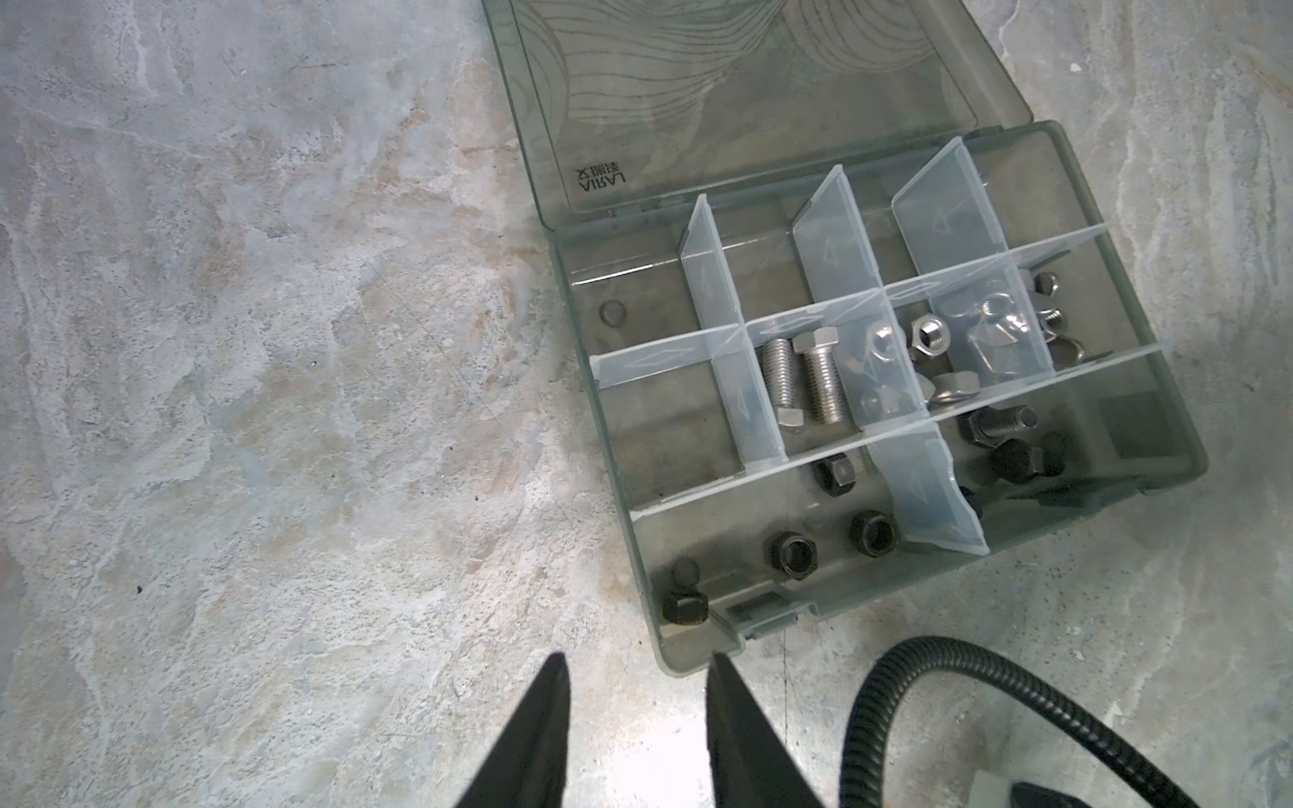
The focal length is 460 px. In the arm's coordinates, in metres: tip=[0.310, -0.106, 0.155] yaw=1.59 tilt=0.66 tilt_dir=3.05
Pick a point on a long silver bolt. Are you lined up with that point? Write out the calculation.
Long silver bolt: at (815, 343)
Where the gripper would land if lowered vertically: (609, 576)
Error right in the picture ~ 0.115 m
Error up in the picture ~ 0.117 m
Picture right, in the arm's axes = (cos(yaw), sin(yaw)) = (cos(1.59), sin(1.59)) = (-0.019, 1.000)
Picture up, in the arm's axes = (-sin(yaw), cos(yaw)) = (-1.000, -0.019)
Move = error right * picture right + error up * picture up = 0.115 * (-0.019, 1.000) + 0.117 * (-1.000, -0.019) = (-0.119, 0.113) m
Target = tip + move = (0.310, -0.106) + (-0.119, 0.113) = (0.191, 0.007) m
Distance to move = sqrt((-0.119)**2 + 0.113**2) = 0.164 m
Lined up (within 0.02 m)? 0.164 >= 0.02, so no
